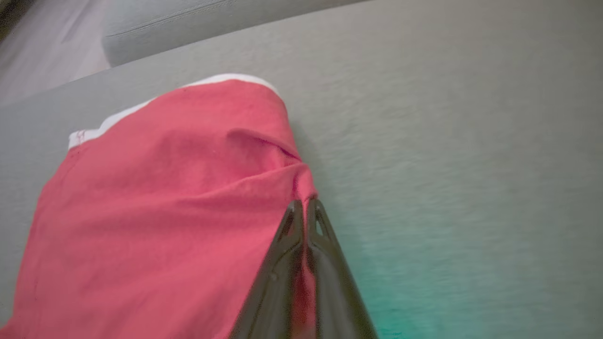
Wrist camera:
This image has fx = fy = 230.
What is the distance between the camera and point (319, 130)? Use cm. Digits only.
16.2
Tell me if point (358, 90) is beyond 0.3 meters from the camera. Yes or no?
No.
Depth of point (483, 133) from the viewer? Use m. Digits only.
0.142
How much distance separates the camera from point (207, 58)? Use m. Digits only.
0.237
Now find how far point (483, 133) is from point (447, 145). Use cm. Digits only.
2.5
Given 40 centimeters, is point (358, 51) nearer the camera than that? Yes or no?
Yes.
